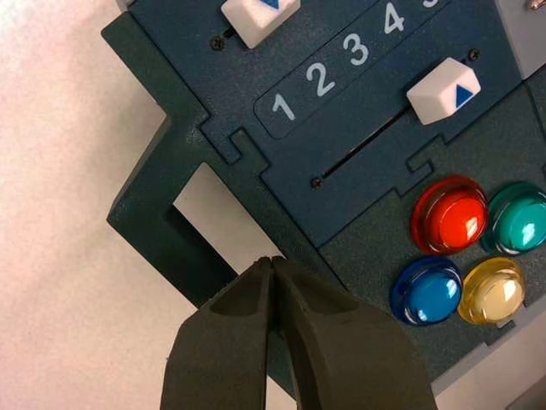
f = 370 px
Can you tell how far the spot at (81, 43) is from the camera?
Maybe 17.4 centimeters.
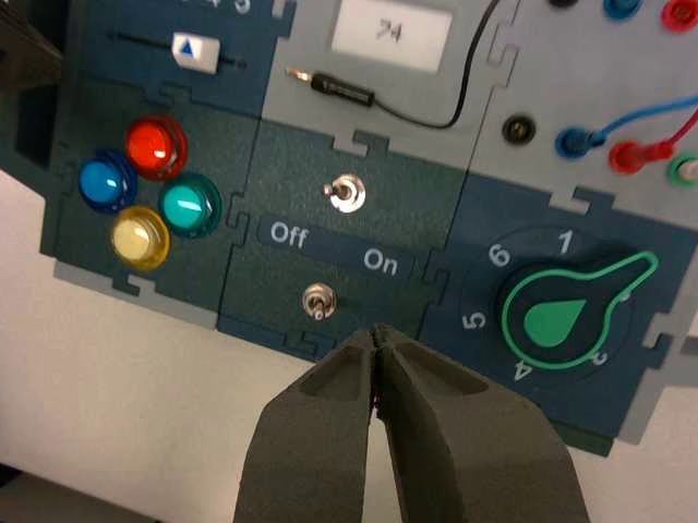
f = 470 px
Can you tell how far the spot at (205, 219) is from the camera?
Maybe 22.8 centimeters.
